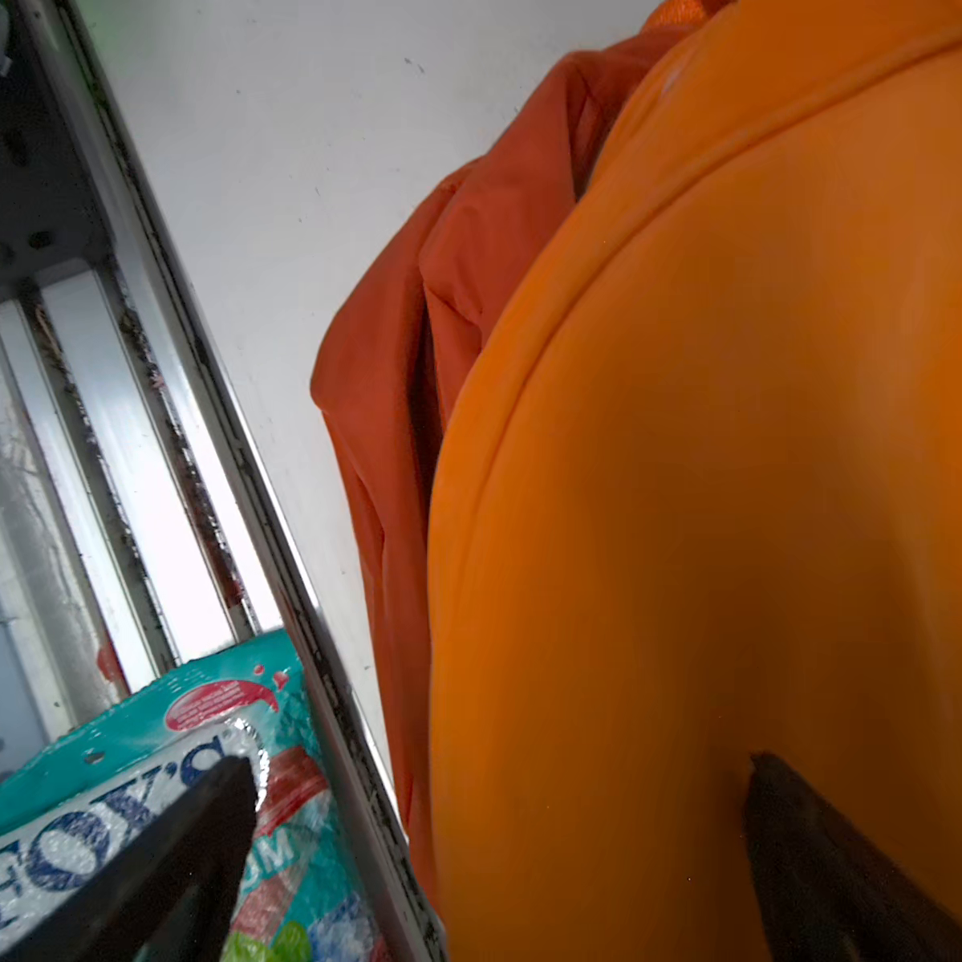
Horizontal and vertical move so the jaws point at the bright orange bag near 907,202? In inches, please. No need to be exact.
Right by 3 in / up by 3 in.
